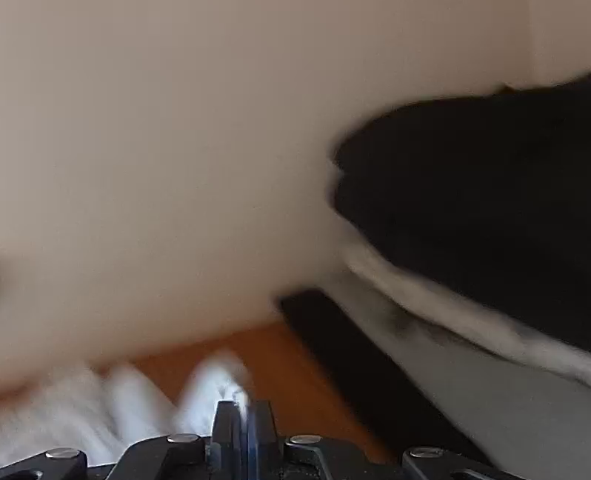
**What's the distance between pixel <63, 200> and pixel <176, 350>? (Unit: cm) Return JSON.**
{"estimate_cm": 15.3}

**Need depth of pixel <63, 200> from the camera. (Unit: cm) Return JSON.**
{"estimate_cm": 41.2}

**What is the depth value of pixel <95, 341>? (Unit: cm) Return JSON.**
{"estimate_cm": 45.4}

**Given 20 cm, is pixel <176, 350> nearer the camera than that? Return JSON.**
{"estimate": false}

**Not the pixel distance, the real one: how far is pixel <373, 75> from pixel <41, 40>? (Unit: cm) Return JSON.**
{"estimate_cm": 28.5}

**What's the distance from my viewpoint to pixel <162, 119>? (Unit: cm) Return JSON.**
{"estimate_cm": 43.1}

**Is it the case that pixel <389, 207> is closer to the camera than pixel <373, 75>? Return JSON.**
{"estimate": true}

**Pixel <41, 40>: less than 25 cm from camera? Return JSON.**
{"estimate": false}

